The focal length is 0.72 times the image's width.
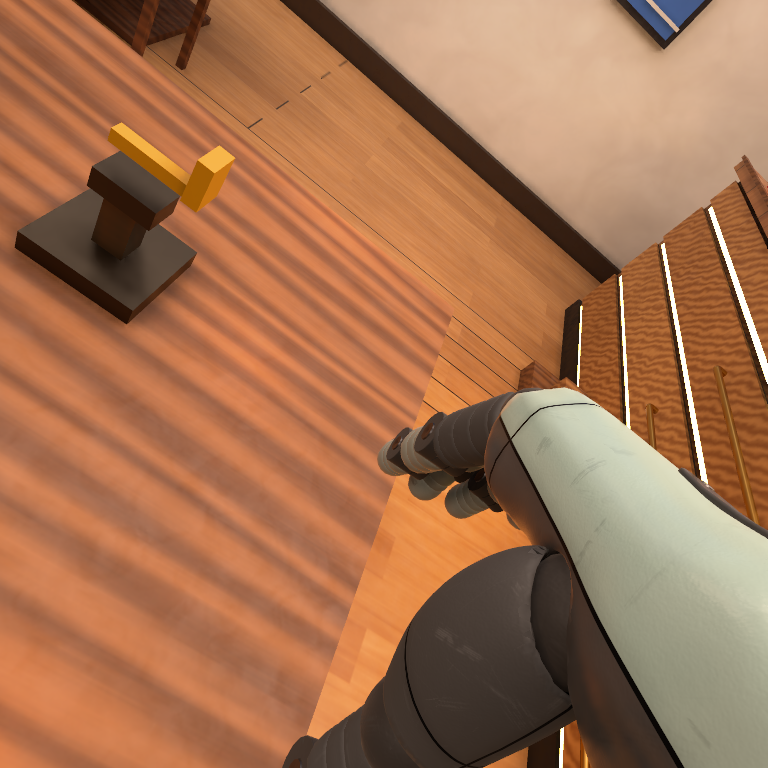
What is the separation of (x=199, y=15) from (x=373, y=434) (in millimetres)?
2107

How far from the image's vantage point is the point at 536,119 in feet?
10.428

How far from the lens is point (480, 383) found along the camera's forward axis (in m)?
2.298

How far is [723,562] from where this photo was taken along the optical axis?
0.244 ft

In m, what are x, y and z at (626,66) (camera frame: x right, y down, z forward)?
(1.253, -1.640, 2.902)

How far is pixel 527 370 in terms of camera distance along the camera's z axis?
8.094ft

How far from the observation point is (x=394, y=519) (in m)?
1.679

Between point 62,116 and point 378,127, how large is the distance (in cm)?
254.0

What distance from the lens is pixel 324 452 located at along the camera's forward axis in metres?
0.662

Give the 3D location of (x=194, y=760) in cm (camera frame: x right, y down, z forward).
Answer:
(-14.7, 29.1, 43.5)

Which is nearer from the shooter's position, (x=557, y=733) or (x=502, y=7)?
(x=557, y=733)

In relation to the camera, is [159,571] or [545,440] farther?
[159,571]

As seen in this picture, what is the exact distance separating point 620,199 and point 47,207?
3.357 meters

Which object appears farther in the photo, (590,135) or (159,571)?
(590,135)

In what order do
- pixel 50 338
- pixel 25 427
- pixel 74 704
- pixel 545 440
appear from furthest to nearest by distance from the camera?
pixel 50 338, pixel 25 427, pixel 74 704, pixel 545 440

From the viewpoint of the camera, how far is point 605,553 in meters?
0.085

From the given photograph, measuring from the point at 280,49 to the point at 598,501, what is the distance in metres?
3.264

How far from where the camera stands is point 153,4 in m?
1.773

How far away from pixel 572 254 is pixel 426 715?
3786 mm

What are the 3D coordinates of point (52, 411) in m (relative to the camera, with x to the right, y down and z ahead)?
(-0.301, 0.025, 0.510)

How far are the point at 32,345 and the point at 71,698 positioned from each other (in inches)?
12.22

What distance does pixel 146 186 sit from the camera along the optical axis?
56.1 centimetres

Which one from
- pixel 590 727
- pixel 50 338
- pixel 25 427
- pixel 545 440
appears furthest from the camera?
pixel 50 338
